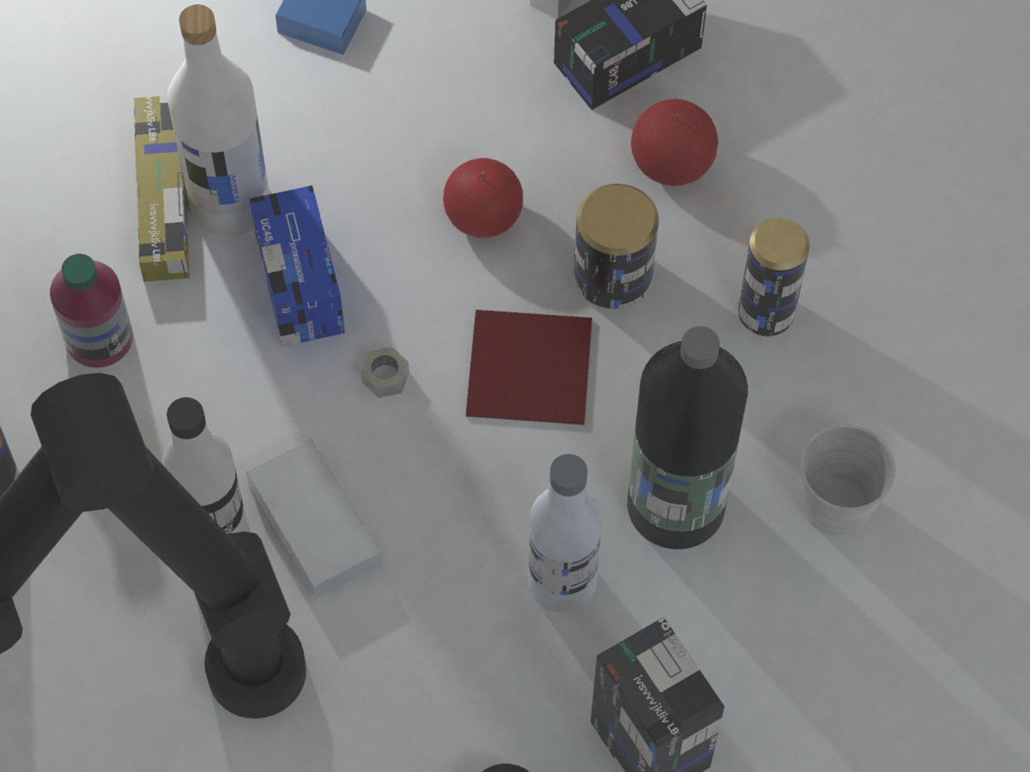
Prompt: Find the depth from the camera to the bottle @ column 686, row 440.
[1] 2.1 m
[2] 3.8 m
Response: 1

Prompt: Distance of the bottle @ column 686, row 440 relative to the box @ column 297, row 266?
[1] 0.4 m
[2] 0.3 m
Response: 1

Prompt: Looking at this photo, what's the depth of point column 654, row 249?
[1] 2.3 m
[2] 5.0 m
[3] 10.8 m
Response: 1

